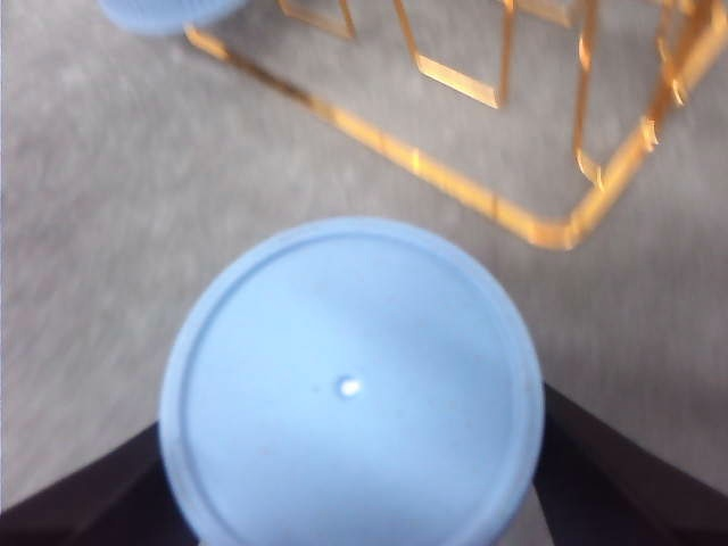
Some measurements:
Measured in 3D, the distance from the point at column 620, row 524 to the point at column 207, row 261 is 18.6 centimeters.
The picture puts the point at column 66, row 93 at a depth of 27.6 centimeters.
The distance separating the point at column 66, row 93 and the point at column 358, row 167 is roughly 17.4 centimeters.
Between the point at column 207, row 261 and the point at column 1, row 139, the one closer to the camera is the point at column 207, row 261.
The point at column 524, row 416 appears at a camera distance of 8.0 centimeters.
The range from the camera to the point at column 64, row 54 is 28.8 centimeters.
